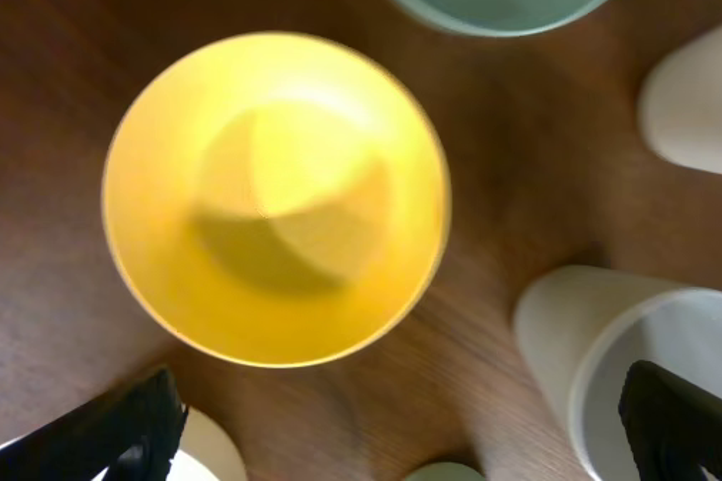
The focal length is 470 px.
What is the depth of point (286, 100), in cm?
20.2
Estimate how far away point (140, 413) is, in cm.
8.1
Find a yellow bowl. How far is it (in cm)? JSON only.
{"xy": [277, 194], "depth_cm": 21.0}
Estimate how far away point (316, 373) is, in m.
0.225
